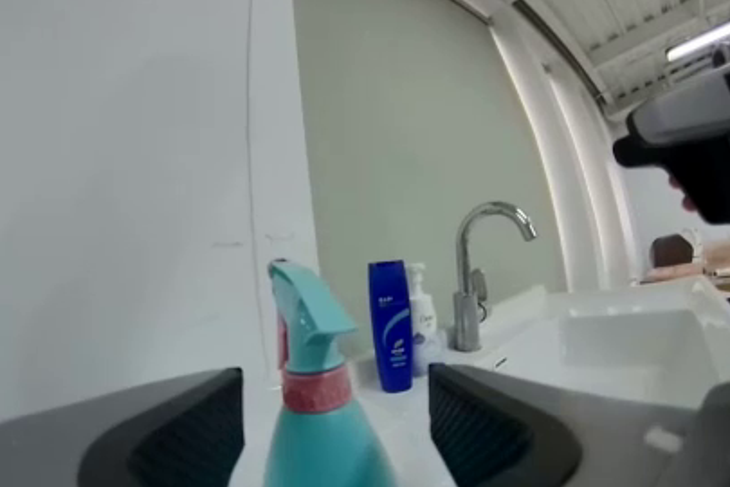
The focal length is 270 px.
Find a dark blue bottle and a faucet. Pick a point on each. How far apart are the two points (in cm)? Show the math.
Dark blue bottle: pixel (388, 275), depth ≈ 35.2 cm
Faucet: pixel (467, 339), depth ≈ 44.1 cm
Difference across the image ≈ 21.3 cm
Depth difference = 44.1 - 35.2 = 8.9 cm
Distance = sqrt(difference across the image^2 + depth difference^2) = sqrt(21.3^2 + 8.9^2) = 23.1 cm
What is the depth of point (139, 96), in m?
0.31
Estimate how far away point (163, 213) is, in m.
0.31
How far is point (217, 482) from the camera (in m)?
0.06
